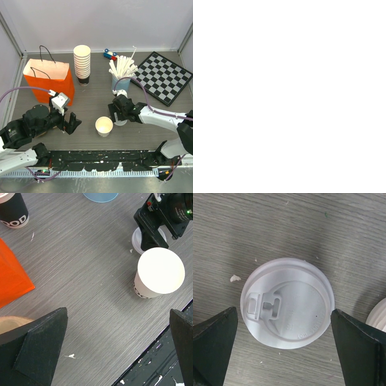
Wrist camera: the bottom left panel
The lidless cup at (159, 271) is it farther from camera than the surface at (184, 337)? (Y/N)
Y.

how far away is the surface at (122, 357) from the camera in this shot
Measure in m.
Around 0.367 metres.

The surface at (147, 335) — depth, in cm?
Around 37.7 centimetres.

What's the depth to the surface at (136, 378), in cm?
Around 35.4 centimetres.

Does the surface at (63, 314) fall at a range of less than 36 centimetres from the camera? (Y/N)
Y.

